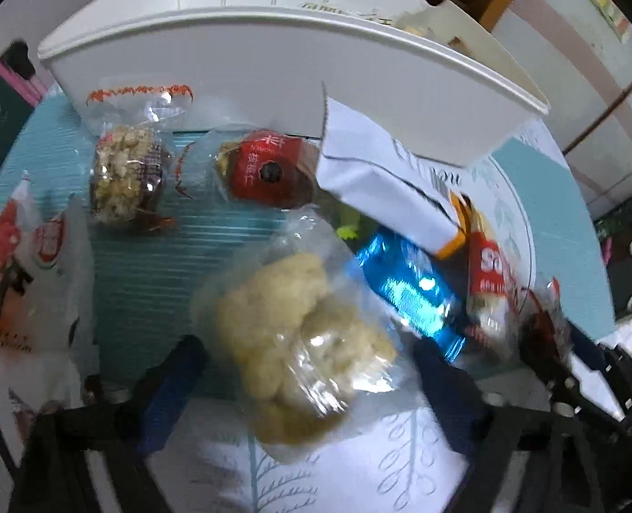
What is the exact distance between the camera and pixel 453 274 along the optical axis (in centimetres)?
12.6

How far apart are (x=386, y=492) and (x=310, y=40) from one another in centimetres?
21.6

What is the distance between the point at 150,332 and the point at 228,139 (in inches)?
4.19

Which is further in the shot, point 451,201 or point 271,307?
point 451,201

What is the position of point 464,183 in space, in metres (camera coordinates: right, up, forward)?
(0.110, 0.055, 0.182)

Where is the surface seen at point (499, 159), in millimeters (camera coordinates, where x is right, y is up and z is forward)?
(171, 91, 209)

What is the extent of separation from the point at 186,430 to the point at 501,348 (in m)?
0.156

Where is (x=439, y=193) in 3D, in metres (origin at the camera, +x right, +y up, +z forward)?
(0.057, 0.029, 0.118)

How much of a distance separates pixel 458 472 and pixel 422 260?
0.414 ft

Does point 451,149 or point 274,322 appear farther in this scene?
point 451,149

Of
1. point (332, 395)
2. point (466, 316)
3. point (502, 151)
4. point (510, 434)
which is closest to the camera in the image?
point (510, 434)

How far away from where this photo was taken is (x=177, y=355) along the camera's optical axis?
0.282ft

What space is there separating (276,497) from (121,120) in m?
0.199

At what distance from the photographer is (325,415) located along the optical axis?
0.262 feet

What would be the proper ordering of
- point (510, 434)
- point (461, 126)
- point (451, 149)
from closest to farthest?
point (510, 434), point (461, 126), point (451, 149)

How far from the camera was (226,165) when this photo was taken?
0.395 ft

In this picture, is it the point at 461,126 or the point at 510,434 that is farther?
the point at 461,126

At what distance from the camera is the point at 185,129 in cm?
14.7

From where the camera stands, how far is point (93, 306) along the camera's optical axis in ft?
0.340

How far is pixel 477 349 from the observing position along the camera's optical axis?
0.136 metres

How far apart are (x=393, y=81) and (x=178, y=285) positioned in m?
0.145

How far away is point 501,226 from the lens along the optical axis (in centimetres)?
17.6

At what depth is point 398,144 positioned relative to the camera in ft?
0.354
